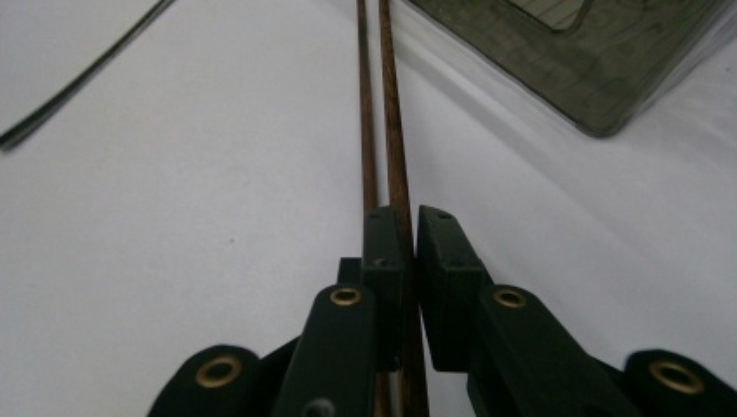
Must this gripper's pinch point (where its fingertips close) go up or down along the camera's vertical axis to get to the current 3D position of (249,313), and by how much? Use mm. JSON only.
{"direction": "down", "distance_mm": 31}

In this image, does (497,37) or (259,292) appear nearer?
(259,292)

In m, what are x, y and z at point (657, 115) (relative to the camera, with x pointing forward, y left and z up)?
(0.161, -0.124, 0.040)

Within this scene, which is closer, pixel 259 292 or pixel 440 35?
pixel 259 292

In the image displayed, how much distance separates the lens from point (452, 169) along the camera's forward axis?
0.505 feet

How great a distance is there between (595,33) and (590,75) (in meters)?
0.016

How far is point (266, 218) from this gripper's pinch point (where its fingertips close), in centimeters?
6.2

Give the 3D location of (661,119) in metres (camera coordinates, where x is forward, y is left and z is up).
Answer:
(0.159, -0.125, 0.038)

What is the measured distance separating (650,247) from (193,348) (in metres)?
0.163

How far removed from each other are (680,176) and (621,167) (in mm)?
21

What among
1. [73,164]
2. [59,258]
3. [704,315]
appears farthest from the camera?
[73,164]

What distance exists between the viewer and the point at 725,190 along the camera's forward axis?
5.53 inches

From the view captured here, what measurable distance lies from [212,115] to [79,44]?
0.107m

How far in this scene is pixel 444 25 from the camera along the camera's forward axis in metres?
0.192

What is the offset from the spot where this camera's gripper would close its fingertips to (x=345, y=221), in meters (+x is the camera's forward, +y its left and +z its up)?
(0.035, 0.018, 0.001)

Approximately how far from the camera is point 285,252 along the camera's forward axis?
143 millimetres

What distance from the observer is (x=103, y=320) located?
13.6cm

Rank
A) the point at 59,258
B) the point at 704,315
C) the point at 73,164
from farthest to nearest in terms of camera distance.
the point at 73,164, the point at 59,258, the point at 704,315

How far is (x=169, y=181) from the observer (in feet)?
0.533

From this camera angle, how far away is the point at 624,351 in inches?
4.63

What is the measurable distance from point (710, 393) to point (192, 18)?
0.842 ft

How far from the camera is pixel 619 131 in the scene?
157 mm

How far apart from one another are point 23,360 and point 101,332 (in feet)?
0.088

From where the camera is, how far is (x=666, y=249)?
0.431 feet

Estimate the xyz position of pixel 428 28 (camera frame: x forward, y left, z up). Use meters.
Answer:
(0.196, -0.031, 0.094)

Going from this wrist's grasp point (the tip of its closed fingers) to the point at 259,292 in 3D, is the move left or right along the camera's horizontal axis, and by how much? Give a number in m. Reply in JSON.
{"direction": "left", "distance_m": 0.048}

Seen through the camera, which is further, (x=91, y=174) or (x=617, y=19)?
(x=91, y=174)
